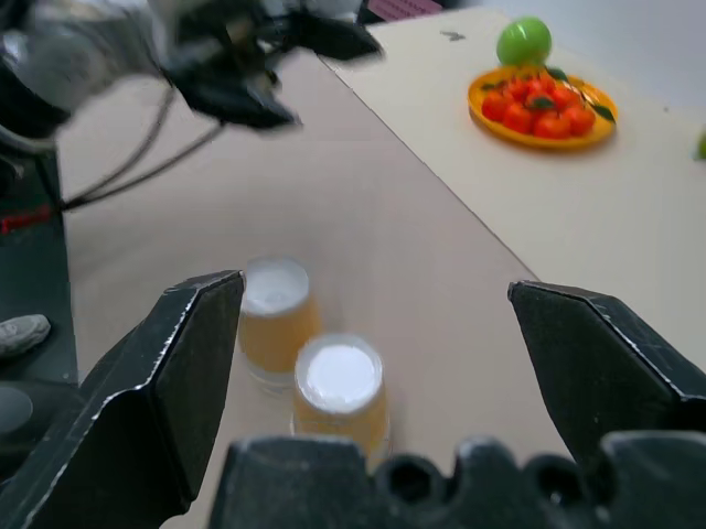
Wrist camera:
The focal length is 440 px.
Please give distance of point (376, 317) from point (488, 107).
a: 35 cm b: 220 cm c: 119 cm d: 64 cm
a
Is point (488, 107) out past 23 cm from the camera?
a: No b: Yes
b
From where the camera stands, is point (373, 445) or point (434, 147) closer?
a: point (373, 445) b: point (434, 147)
a
